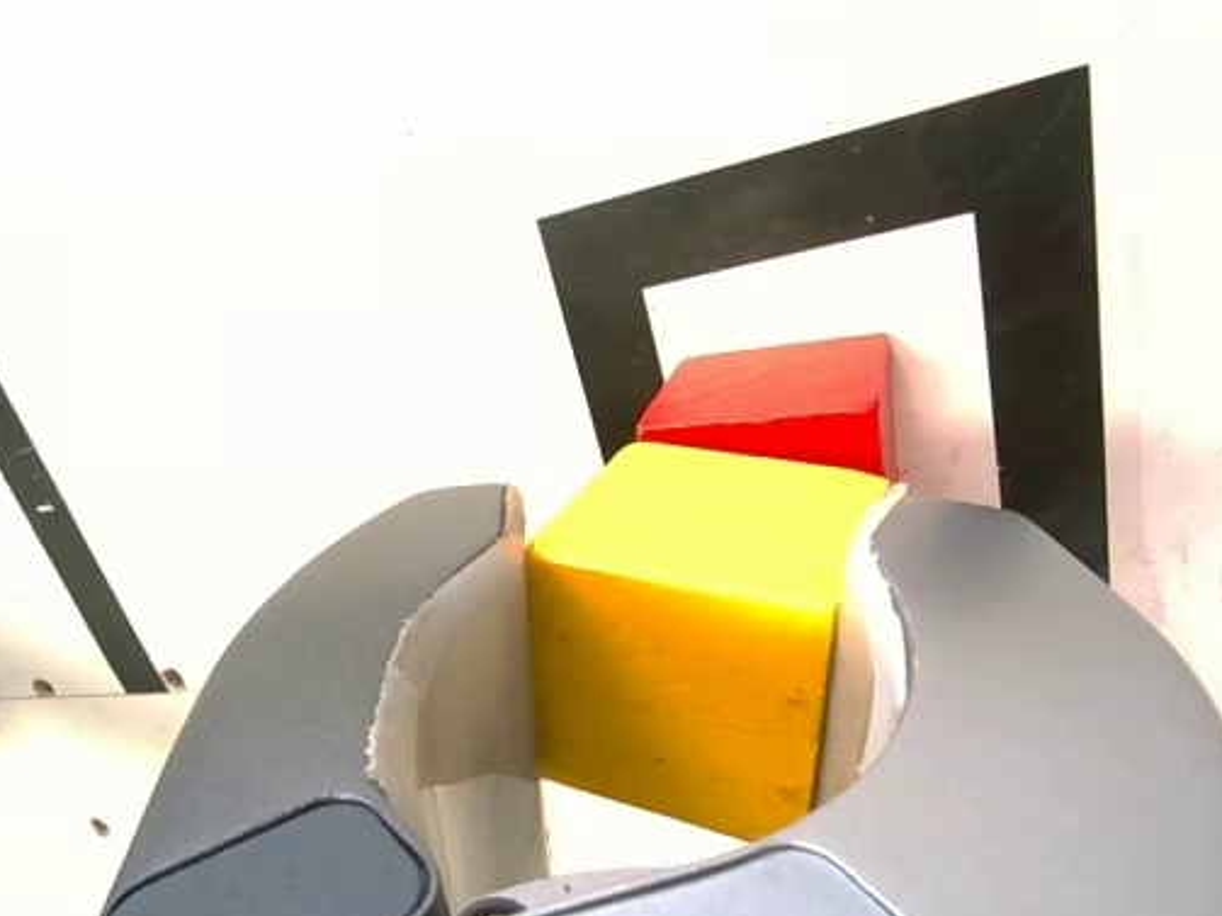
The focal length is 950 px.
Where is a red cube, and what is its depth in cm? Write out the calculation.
Position in the image: (783, 404)
Edge pixels: (647, 406), (890, 406)
Apparent span = 890 − 647 = 243 px
Actual span ≈ 4.2 cm
Distance = focal length × actual span / apparent span = 950 × 4.2 / 243 = 16.4 cm
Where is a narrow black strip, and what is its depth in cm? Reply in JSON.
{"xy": [20, 484], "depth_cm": 28.7}
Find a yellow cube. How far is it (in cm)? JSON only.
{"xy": [686, 628], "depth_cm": 10.5}
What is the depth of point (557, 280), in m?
0.20
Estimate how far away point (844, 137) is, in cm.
16.6
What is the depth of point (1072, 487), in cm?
18.2
